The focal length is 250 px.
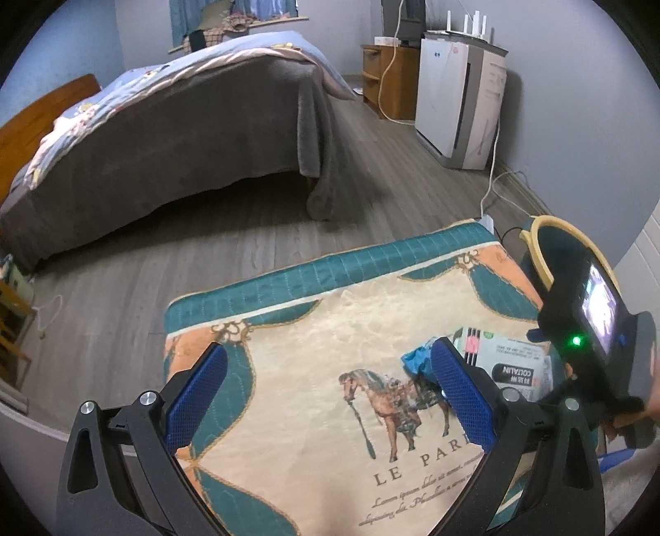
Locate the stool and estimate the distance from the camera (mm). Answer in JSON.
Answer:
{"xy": [289, 330], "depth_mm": 283}

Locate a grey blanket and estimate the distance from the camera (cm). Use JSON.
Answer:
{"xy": [165, 136], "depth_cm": 52.6}

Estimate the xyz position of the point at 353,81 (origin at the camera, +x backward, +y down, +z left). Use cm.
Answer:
(-226.9, -215.4, -25.5)

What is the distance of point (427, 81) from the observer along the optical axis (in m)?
0.865

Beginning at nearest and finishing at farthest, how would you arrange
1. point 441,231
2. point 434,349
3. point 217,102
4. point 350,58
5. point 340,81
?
1. point 434,349
2. point 441,231
3. point 217,102
4. point 340,81
5. point 350,58

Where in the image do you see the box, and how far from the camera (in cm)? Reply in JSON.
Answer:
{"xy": [512, 363], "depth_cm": 20.5}

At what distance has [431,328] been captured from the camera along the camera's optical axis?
27.8 centimetres

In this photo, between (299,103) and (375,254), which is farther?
(299,103)

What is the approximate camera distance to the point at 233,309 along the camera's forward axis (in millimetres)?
295

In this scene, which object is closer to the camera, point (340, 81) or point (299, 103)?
point (299, 103)

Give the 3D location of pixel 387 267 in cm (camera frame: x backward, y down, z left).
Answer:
(-32.4, -0.6, -7.4)

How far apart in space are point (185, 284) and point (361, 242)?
1.666 ft

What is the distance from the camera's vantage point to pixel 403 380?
246mm

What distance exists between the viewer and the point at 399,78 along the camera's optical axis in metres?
1.122

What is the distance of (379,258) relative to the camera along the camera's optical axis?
330 mm

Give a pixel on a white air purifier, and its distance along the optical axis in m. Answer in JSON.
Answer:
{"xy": [458, 103], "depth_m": 0.726}

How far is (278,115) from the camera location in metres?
0.538

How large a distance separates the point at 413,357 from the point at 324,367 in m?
0.095

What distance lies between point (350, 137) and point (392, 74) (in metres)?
0.527

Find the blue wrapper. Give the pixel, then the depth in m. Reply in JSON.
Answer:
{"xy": [417, 358], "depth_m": 0.244}

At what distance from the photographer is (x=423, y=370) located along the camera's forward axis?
23.7cm

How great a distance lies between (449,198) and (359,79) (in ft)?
8.171
